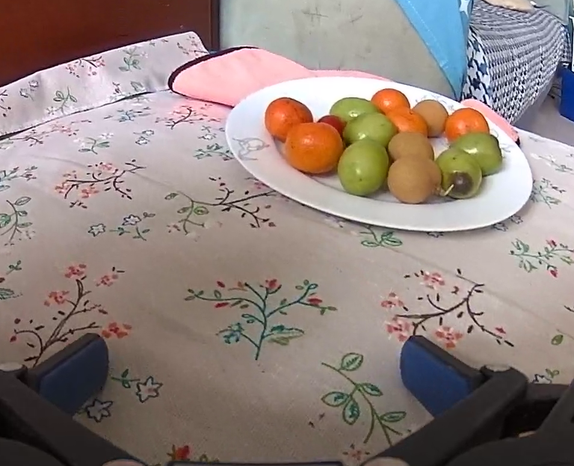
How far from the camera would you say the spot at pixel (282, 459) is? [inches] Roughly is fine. Estimated at 5 in.
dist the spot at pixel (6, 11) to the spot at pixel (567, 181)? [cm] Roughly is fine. I get 49 cm.
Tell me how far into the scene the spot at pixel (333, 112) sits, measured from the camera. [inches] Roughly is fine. It's about 11 in away.
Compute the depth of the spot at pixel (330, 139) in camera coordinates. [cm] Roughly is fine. Somewhere near 24 cm.
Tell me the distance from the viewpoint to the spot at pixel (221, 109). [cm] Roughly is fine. Around 36 cm.
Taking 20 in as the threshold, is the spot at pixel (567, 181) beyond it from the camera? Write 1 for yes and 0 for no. 0
